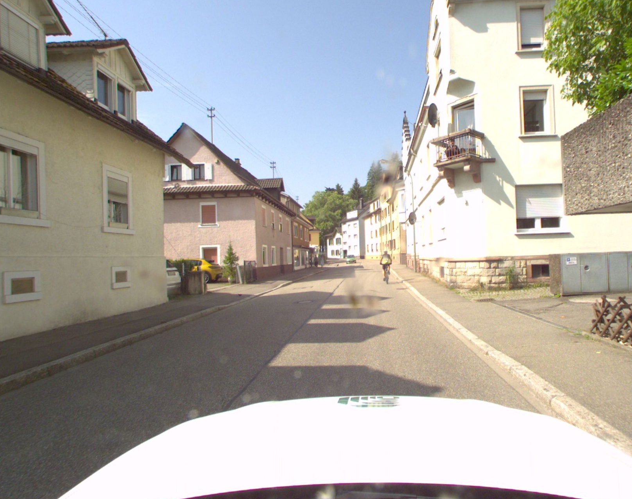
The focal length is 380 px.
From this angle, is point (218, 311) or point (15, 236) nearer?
point (15, 236)

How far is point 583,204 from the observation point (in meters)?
5.28

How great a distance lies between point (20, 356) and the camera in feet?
22.6

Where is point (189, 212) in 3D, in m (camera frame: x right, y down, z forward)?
(-7.60, -2.27, 24.66)

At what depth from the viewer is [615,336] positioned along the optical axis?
5.16 meters

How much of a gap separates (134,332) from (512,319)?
8.13 metres

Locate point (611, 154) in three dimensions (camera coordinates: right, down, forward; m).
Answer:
(3.96, -1.26, 4.60)

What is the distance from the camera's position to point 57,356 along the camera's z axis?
268 inches

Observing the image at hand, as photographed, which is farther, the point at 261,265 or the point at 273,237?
the point at 273,237

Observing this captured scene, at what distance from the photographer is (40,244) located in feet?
29.7

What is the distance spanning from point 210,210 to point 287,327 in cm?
1800

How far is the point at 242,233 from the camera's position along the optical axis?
24.5 meters

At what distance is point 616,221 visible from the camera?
40.7 ft

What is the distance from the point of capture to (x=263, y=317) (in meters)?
10.2

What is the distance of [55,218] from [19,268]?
145cm

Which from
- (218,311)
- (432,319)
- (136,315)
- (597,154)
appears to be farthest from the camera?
(218,311)

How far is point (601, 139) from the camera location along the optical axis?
480cm

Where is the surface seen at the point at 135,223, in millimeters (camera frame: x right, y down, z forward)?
(-5400, -776, 12418)

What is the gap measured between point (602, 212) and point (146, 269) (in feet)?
40.5

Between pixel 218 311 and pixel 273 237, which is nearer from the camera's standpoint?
pixel 218 311

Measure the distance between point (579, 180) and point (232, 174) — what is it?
21.7m

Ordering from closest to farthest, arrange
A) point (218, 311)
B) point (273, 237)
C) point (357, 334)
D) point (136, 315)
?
point (357, 334), point (136, 315), point (218, 311), point (273, 237)

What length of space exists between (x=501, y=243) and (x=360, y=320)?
754 cm
